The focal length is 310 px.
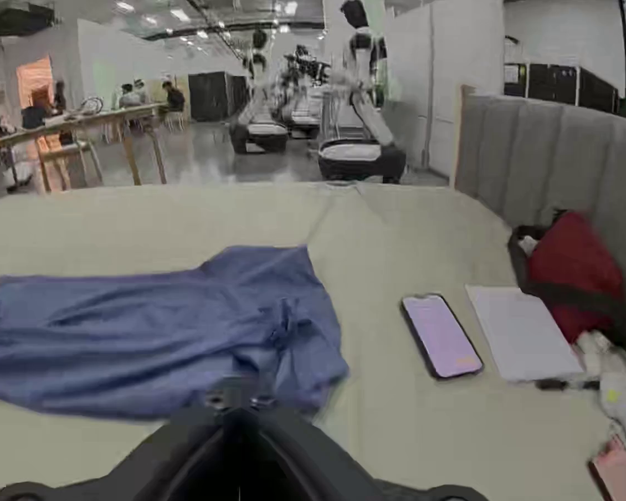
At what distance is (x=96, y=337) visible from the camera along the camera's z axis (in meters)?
0.345

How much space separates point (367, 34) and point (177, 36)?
6954 millimetres

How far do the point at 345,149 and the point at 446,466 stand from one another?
241.1 centimetres

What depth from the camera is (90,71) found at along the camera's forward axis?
4970mm

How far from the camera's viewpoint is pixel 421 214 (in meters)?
0.840

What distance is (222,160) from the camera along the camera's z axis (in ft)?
11.459

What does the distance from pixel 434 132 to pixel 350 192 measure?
100.37 inches

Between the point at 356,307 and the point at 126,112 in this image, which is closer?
the point at 356,307

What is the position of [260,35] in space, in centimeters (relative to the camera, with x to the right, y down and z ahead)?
(-50.5, -262.3, 322.0)

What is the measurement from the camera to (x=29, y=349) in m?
0.283

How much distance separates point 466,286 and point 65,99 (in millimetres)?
7832

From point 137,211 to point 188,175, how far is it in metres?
2.366

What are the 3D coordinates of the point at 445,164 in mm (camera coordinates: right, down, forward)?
(1351, -832, 2936)

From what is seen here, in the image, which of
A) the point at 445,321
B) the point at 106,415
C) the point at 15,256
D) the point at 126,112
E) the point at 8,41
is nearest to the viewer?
the point at 106,415

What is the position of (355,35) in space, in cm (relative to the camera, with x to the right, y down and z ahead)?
(40.2, -158.1, 200.9)

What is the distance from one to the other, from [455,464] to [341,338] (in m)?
0.220

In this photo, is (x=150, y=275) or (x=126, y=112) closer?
(x=150, y=275)

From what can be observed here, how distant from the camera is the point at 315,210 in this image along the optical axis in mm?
843

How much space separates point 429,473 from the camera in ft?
0.832

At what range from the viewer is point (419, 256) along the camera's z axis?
63.2 cm

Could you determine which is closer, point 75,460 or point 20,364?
point 75,460

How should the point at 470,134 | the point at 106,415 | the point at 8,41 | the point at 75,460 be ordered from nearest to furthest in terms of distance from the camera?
the point at 75,460
the point at 106,415
the point at 470,134
the point at 8,41

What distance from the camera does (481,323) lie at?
17.66 inches
